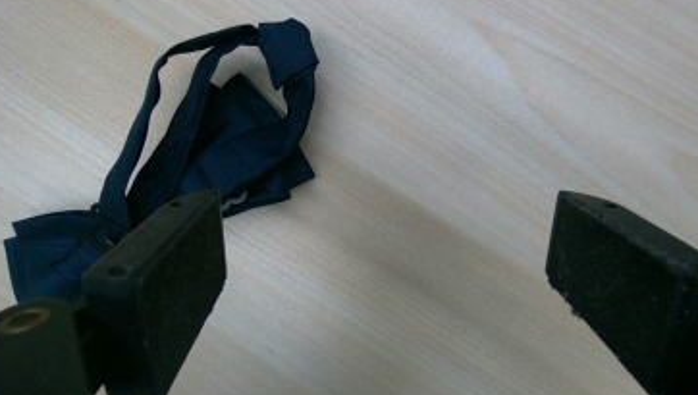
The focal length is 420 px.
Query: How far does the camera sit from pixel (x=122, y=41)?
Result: Roughly 16.2 centimetres from the viewpoint.
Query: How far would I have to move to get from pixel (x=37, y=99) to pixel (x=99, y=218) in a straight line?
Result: Straight line: 5.6 centimetres.
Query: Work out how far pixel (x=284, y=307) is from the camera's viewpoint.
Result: It's roughly 15.9 centimetres from the lens.
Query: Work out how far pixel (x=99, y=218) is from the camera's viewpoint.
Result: 15.5 centimetres.
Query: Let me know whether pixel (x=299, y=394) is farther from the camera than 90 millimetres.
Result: Yes
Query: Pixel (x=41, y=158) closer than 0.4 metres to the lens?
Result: Yes
